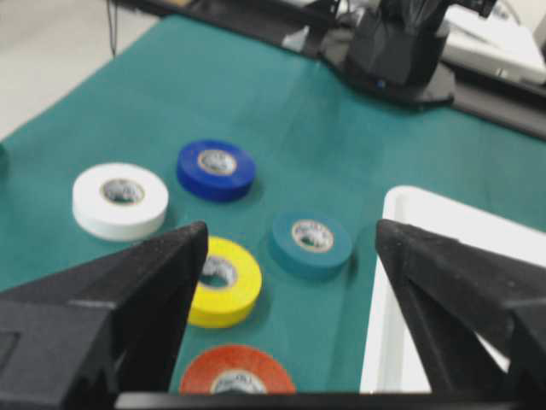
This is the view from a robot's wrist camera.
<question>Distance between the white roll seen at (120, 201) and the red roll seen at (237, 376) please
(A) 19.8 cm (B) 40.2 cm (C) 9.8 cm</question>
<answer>A</answer>
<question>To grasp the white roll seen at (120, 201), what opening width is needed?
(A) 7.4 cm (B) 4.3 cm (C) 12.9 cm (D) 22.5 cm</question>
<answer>A</answer>
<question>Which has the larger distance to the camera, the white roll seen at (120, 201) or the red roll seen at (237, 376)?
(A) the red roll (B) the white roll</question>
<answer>B</answer>
